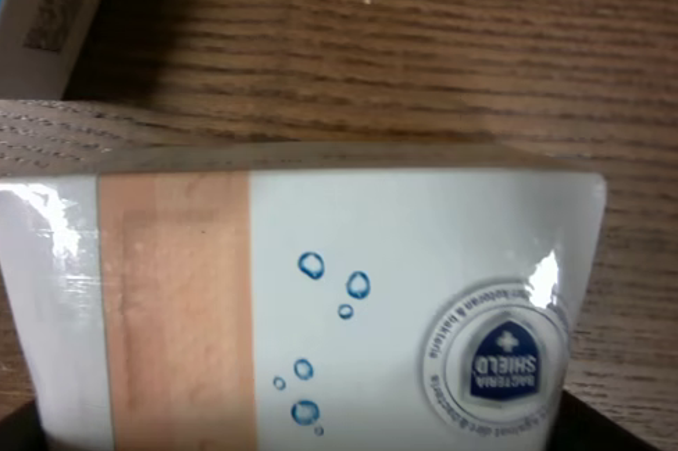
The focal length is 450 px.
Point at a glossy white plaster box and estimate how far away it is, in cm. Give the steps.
Location: (295, 305)
Endpoints: (11, 303), (581, 303)
Apparent span = 581 - 11 = 570 px
True span ≈ 7.4 cm
Depth = focal length · true span / apparent span = 450 · 7.4 / 570 = 5.8 cm
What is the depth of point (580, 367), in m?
0.105
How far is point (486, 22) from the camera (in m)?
0.087
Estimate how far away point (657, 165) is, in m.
0.095
